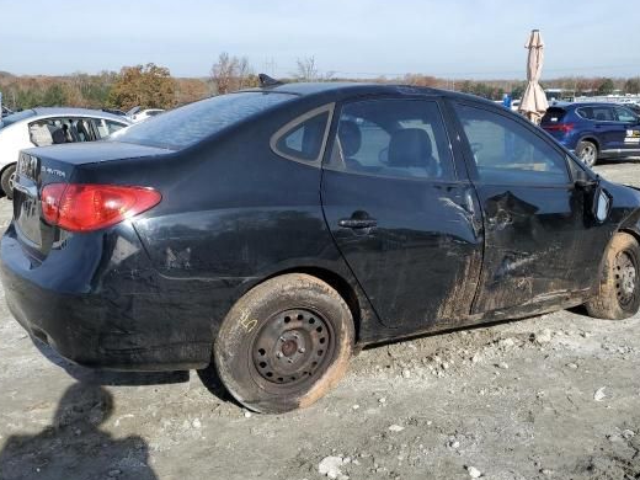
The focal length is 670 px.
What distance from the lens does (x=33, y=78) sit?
68.0 metres

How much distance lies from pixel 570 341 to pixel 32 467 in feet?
11.3

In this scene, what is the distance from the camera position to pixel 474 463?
3082mm

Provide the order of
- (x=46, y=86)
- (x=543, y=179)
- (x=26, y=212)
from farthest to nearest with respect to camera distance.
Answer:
(x=46, y=86) → (x=543, y=179) → (x=26, y=212)

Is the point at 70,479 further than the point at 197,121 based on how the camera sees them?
No

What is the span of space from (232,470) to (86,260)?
1141mm

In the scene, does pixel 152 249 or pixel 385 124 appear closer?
pixel 152 249

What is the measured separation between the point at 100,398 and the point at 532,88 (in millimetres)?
14706

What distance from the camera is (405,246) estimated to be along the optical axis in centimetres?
359

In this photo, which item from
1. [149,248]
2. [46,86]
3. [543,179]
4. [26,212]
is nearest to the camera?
[149,248]

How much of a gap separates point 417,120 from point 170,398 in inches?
82.5

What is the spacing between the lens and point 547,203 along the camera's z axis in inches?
165

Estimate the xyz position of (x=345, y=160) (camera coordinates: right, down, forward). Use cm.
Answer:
(13, -41, 350)

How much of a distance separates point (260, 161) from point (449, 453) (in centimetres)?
167

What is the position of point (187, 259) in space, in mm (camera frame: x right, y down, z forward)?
(-593, 86, 3021)

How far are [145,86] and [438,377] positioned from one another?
1299 inches

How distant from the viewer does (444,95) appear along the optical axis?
13.1 feet

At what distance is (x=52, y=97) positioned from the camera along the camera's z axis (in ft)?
146

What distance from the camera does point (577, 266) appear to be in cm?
447

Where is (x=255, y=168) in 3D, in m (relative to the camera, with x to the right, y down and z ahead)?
(-0.31, -0.34, 3.22)

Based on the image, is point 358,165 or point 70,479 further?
point 358,165

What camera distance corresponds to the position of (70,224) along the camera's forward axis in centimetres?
299

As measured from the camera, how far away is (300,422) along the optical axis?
346 cm
